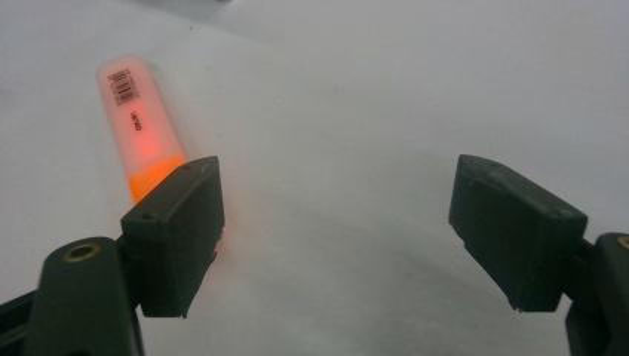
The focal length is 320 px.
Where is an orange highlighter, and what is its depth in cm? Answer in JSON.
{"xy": [149, 149], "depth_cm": 13.5}
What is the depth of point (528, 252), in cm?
7.1
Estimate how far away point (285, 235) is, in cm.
12.9
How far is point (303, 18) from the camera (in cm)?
19.2
